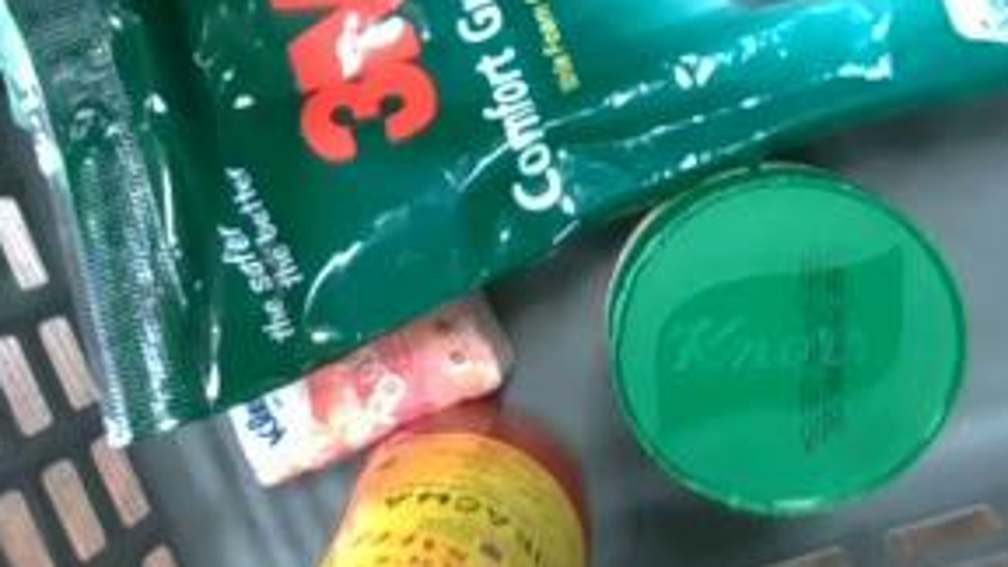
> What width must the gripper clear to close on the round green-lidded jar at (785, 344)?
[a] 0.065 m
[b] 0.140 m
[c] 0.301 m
a
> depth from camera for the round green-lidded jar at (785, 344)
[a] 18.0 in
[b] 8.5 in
b
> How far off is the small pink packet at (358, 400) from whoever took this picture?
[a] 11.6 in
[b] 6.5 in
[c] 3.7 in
a
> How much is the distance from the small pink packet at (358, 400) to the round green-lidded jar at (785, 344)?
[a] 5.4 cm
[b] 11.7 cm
b
